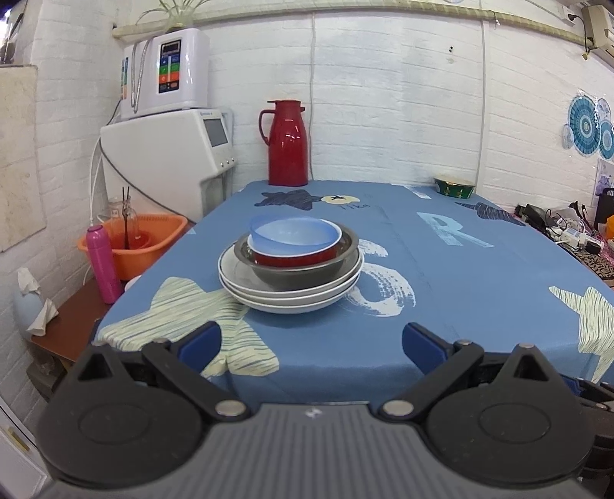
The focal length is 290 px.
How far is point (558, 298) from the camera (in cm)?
33.9
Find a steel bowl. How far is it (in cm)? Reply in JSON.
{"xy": [282, 278], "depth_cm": 29.3}
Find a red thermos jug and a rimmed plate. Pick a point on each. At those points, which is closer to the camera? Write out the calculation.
Red thermos jug: at (286, 141), depth ~ 89.0 cm
Rimmed plate: at (273, 309), depth ~ 29.1 cm
Depths: 29.1 < 89.0
Closer: rimmed plate
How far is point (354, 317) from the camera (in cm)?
32.3
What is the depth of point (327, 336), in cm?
29.1
